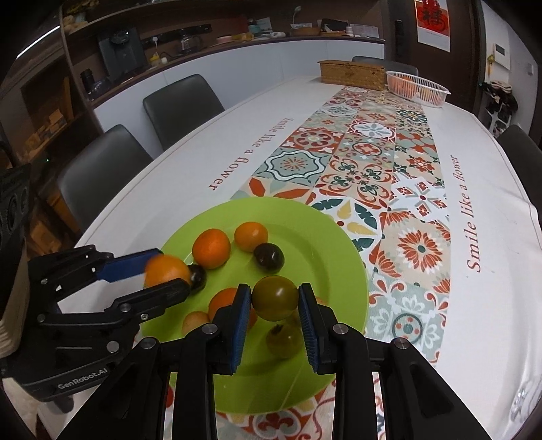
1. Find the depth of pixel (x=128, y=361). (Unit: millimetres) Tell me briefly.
Estimated at 53 millimeters.
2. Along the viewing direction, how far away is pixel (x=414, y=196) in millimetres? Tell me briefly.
Depth: 237 millimeters.
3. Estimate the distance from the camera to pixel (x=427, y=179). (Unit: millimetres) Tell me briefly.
About 253 millimeters from the camera.
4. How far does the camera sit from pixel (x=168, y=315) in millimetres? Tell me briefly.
177 millimeters from the camera.
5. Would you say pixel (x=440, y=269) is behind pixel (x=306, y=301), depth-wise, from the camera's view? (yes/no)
Yes
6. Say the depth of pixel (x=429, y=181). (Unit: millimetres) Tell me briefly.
About 251 millimeters.
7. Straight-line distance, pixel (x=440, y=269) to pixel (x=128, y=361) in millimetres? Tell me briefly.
Close to 260 millimeters.
